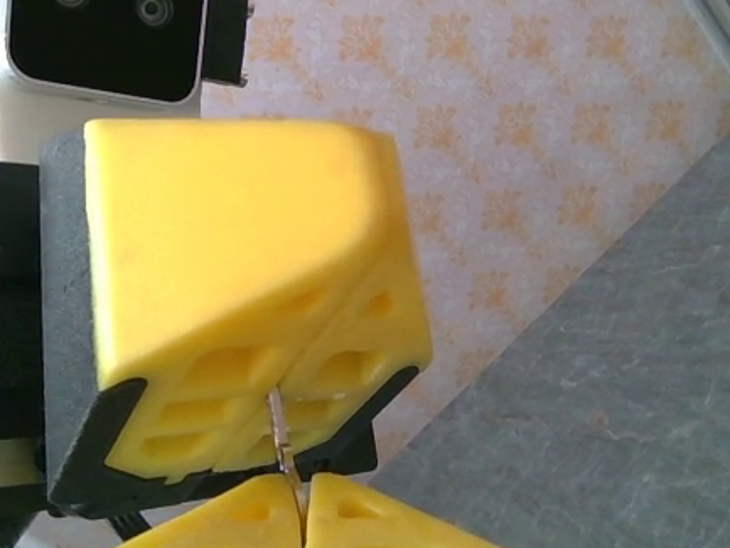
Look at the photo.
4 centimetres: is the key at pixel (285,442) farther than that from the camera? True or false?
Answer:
True
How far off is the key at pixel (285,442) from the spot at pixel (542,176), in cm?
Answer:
71.8 centimetres
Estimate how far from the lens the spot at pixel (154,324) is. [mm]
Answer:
72 millimetres
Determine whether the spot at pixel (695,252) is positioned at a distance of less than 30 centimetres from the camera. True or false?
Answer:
False
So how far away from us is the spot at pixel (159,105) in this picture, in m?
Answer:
0.149 metres
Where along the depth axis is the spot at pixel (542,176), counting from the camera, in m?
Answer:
0.767 metres
